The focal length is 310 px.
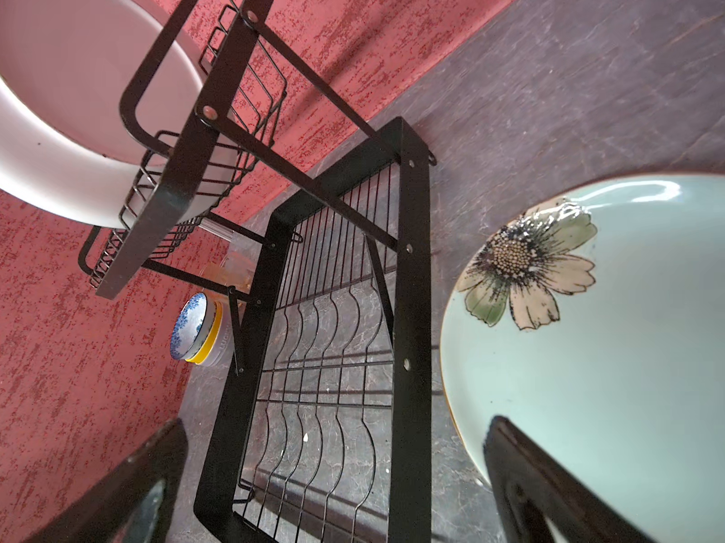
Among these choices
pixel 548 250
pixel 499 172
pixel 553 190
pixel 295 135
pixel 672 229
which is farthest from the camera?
pixel 295 135

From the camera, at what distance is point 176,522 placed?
0.51 meters

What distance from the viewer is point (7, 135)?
0.478ft

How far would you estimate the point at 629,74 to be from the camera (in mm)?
259

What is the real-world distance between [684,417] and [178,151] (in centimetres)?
28.9

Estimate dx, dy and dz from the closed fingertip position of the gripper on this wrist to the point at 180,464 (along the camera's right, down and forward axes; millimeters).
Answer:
(-45, 8, -5)

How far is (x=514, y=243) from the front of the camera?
246mm

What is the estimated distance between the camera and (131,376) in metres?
0.68

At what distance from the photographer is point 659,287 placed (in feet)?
0.63

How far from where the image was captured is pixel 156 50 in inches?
5.98

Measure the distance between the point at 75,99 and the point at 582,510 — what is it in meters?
0.29

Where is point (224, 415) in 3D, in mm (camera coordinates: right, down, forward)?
(-178, 173, 380)

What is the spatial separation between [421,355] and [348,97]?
45.2 cm

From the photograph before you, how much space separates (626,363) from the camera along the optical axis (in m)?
0.19

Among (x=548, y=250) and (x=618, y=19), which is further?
(x=618, y=19)

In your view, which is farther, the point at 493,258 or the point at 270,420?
the point at 270,420

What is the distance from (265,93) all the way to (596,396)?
0.58m

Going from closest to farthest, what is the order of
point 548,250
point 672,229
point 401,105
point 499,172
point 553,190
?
point 672,229
point 548,250
point 553,190
point 499,172
point 401,105

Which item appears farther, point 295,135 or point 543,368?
point 295,135

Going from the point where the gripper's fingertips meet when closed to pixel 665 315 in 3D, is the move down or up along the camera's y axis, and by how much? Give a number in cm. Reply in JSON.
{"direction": "up", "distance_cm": 2.6}

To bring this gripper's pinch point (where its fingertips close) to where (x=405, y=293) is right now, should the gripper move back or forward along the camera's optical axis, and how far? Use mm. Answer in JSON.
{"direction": "forward", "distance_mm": 163}

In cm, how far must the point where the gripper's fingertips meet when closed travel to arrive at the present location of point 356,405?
21.0

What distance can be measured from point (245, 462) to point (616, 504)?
0.41 metres

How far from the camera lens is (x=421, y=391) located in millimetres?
242

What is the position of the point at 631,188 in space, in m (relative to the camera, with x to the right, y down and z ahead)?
(0.163, -0.048, 0.204)

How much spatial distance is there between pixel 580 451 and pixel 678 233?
128 mm

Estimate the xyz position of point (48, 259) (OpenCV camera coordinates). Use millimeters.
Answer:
(-698, -24, 608)
